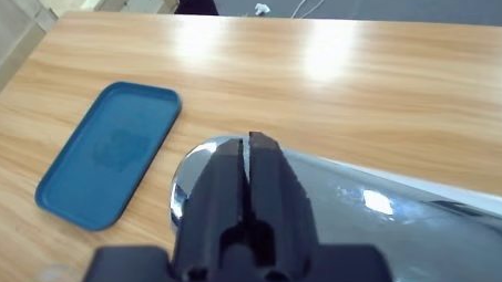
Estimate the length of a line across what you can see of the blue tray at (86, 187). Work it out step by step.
Actual span ~ 23.4 cm
Opposite edges: (67, 221), (145, 85)
Span in the image = sqrt((145 - 67)**2 + (221 - 85)**2) = 157 px
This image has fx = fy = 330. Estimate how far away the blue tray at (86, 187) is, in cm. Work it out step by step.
Depth = focal length * actual span / span in the image = 330 * 23.4 / 157 = 49.2 cm
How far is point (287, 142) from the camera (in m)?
0.40
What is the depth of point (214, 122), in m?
0.46
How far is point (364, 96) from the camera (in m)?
0.40
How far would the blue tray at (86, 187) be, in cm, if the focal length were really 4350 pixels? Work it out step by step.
Depth = focal length * actual span / span in the image = 4350 * 23.4 / 157 = 648.3 cm
